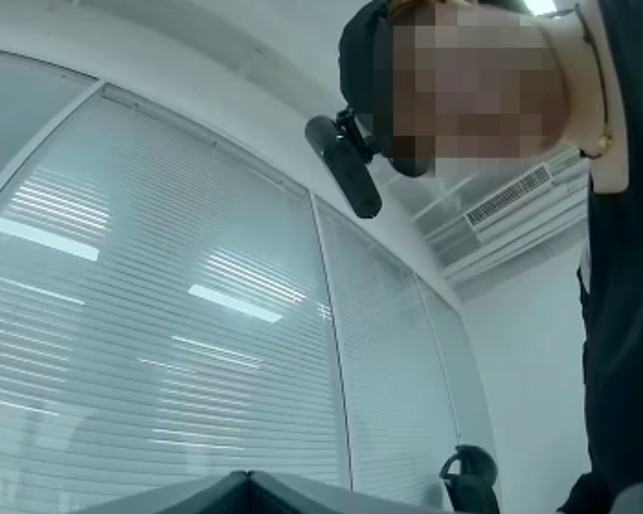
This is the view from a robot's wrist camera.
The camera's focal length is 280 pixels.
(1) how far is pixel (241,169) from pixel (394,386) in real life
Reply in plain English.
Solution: Measured in 3D, the distance from pixel (394,386) to pixel (241,169) is 1.135 metres.
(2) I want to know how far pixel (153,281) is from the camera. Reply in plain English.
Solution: The camera sees pixel (153,281) at a depth of 0.577 metres.
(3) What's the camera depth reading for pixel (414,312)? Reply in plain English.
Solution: In camera coordinates, pixel (414,312) has a depth of 1.744 metres.
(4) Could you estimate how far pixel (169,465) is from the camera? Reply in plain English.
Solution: The camera is separated from pixel (169,465) by 0.369 metres.
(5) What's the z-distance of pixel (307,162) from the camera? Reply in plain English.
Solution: Pixel (307,162) lies at roughly 1.643 metres from the camera.
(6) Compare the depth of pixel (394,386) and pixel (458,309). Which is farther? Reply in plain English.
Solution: Given pixel (394,386) and pixel (458,309), the farther one from the lens is pixel (458,309).
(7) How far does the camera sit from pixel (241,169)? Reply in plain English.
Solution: The camera sees pixel (241,169) at a depth of 1.184 metres.
